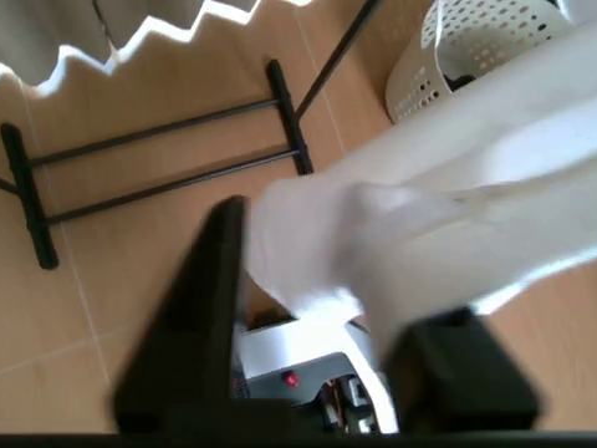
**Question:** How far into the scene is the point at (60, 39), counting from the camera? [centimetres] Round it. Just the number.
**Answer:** 106

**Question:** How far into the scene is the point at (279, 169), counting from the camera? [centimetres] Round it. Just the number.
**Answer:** 121

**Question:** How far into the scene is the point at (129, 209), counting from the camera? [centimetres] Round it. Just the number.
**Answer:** 110

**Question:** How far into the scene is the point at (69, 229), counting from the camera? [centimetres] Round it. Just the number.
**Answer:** 105

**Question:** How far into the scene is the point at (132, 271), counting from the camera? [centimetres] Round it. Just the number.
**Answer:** 108

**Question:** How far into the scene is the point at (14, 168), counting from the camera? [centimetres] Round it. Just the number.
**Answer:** 100

